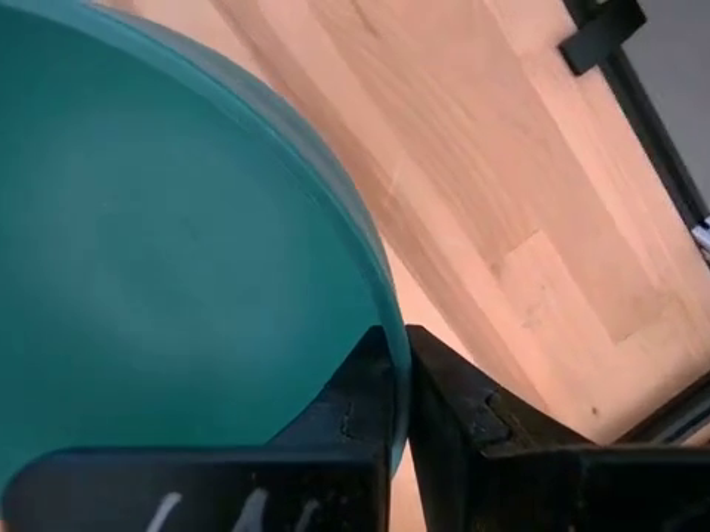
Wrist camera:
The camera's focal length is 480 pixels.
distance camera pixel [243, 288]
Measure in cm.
14.3cm or so.

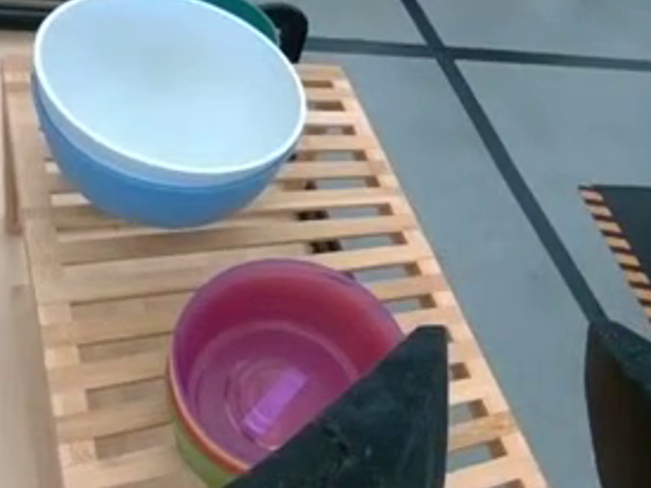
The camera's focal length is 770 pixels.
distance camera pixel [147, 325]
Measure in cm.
44.4cm or so.

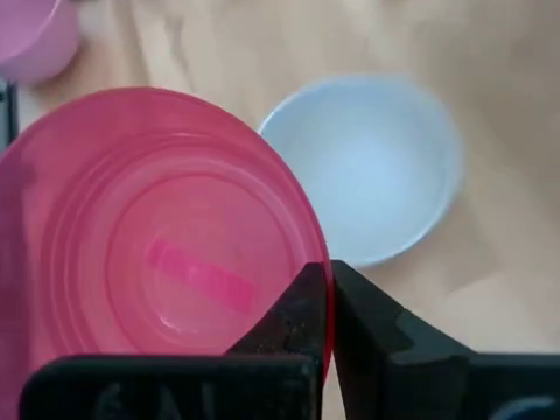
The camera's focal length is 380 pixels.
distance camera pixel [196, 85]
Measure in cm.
43.3cm or so.

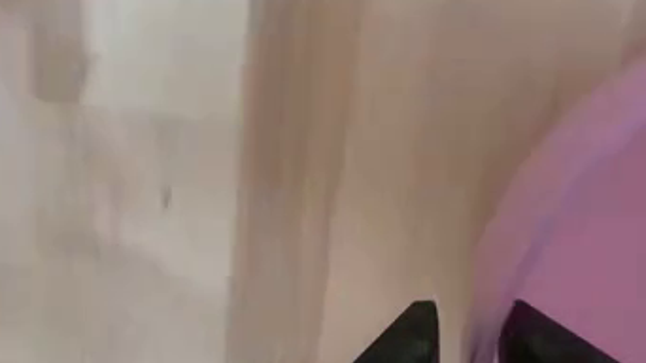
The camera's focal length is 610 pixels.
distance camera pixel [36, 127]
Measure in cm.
15.3cm or so.

